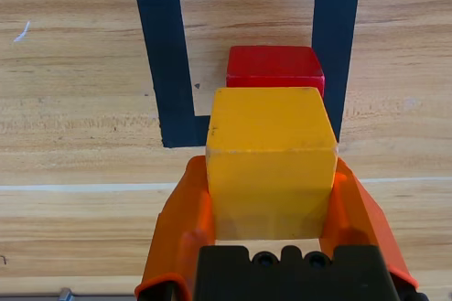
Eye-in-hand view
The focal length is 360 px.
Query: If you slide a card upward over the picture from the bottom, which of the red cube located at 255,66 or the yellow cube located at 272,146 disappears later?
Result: The red cube.
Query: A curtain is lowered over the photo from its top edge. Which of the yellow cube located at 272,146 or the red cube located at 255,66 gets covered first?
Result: The red cube.
